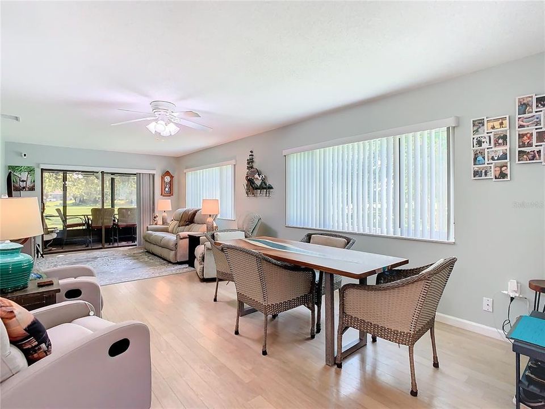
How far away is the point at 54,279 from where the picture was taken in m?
2.09

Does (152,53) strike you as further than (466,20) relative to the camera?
Yes

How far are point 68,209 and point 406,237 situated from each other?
7.14m

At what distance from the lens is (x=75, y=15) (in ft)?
5.98

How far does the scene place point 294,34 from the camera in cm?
206

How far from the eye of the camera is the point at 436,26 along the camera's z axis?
1.96 meters

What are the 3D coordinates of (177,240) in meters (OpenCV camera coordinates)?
(-1.73, 0.65, 5.30)

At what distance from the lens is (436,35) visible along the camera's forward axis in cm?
207

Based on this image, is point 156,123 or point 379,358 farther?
point 156,123

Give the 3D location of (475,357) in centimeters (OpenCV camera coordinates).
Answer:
(157, 118, 226)

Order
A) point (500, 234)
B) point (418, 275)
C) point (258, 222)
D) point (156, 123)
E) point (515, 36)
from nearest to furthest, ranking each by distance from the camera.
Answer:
point (418, 275) < point (515, 36) < point (500, 234) < point (156, 123) < point (258, 222)

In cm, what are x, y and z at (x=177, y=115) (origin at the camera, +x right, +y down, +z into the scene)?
(-127, -119, 392)

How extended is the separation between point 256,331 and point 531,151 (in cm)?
279

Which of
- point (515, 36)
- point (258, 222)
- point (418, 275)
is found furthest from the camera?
point (258, 222)

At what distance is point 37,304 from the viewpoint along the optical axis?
182 cm

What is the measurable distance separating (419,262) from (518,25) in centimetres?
214

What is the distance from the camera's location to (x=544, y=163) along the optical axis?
7.59 feet

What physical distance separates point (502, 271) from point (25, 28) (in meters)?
4.12

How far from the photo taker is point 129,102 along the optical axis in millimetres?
3465

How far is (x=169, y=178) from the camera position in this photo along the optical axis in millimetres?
7969

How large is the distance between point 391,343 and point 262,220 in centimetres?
310

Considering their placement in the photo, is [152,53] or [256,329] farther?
[256,329]

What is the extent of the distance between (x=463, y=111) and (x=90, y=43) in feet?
10.6
